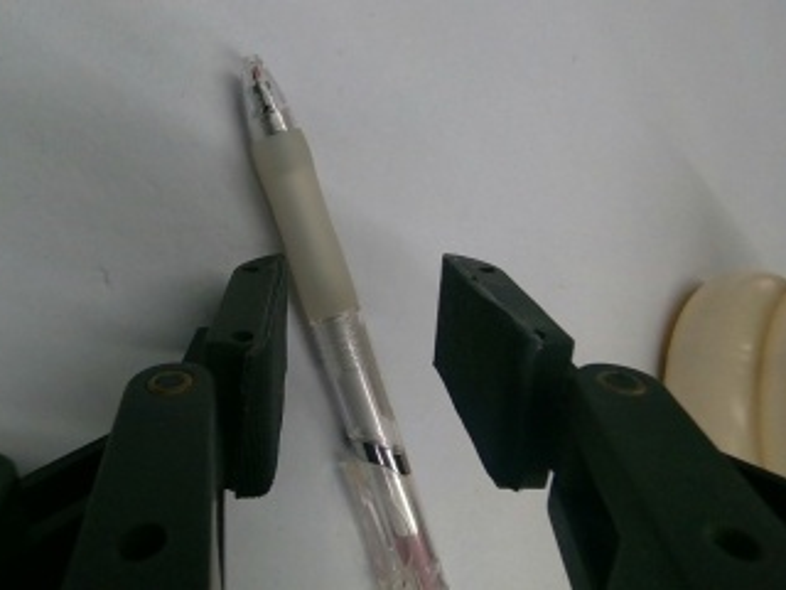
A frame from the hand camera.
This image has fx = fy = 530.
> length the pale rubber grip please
The length of the pale rubber grip is about 38 mm.
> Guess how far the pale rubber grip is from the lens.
The distance from the camera to the pale rubber grip is 113 mm.
